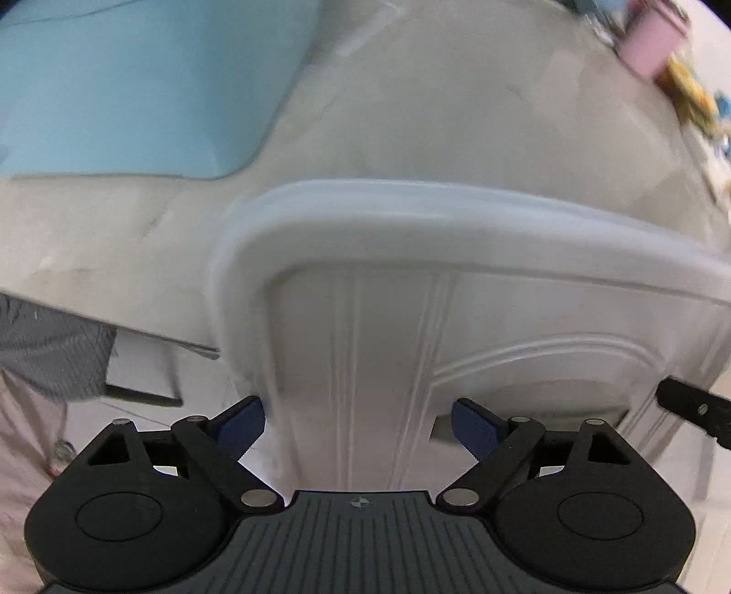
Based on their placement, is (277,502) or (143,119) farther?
(143,119)

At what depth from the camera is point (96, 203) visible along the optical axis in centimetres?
13.5

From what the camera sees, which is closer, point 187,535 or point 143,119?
point 187,535

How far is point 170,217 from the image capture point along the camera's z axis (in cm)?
13.9

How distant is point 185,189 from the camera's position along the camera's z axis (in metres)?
0.144

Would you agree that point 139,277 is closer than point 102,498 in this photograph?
No

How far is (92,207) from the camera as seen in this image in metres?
0.134

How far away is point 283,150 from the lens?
15.3 cm

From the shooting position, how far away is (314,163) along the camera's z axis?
0.504ft

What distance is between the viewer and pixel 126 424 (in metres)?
0.083

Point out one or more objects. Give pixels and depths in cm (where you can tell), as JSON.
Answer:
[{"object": "pink cup", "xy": [648, 41]}, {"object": "light blue mat", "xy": [136, 87], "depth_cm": 8.9}, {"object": "white plastic tray", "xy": [411, 238]}]

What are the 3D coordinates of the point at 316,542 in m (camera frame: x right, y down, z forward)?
(-0.008, 0.038, 0.050)

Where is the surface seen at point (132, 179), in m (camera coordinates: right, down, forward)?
(-0.123, -0.075, 0.141)

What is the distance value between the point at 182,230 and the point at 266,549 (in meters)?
0.138

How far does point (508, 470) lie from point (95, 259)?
0.608ft

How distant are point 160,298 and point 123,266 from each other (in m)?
0.028

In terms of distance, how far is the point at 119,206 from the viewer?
0.447 feet

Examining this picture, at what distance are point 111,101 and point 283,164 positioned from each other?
0.091 m
